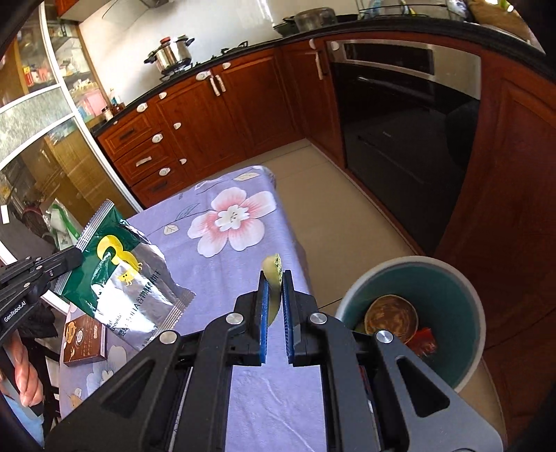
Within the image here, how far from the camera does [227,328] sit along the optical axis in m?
0.068

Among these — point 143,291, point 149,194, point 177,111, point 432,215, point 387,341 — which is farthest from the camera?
point 149,194

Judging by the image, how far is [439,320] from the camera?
0.885 feet

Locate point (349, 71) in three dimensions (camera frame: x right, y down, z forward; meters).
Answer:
(0.243, -0.501, 0.538)

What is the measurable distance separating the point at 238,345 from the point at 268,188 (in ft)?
1.141

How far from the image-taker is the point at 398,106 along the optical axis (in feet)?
1.404

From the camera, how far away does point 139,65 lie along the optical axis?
3.299 ft

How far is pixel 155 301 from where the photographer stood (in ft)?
0.528

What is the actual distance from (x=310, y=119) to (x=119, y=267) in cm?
118.7

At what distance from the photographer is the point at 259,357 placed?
0.202 feet

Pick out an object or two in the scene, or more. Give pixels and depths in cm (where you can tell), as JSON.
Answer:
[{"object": "bin", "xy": [451, 295], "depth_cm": 23.4}, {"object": "brown chocolate box", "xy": [85, 339]}, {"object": "yellow-green fruit peel", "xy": [272, 274], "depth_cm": 10.5}, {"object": "tiled floor", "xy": [334, 202], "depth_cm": 99.1}]

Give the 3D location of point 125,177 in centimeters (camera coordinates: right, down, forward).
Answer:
(-99.4, -30.7, 113.3)

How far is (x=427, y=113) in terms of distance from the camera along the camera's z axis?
341 millimetres

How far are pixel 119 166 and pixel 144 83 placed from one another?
68.3cm

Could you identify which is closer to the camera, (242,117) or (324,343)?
(324,343)

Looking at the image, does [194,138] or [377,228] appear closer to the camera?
[377,228]

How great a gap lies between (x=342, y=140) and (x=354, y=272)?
0.563 m

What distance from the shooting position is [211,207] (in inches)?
15.69
